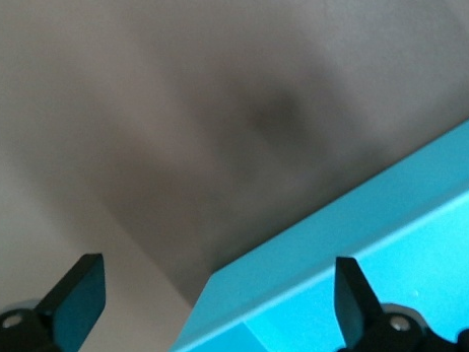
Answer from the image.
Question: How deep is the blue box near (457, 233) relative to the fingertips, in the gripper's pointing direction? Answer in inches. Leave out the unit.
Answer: 5.8

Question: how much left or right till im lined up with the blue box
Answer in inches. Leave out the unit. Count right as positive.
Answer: 7.2

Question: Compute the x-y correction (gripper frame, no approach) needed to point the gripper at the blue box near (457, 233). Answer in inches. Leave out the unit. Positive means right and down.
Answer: 7.2, 1.9

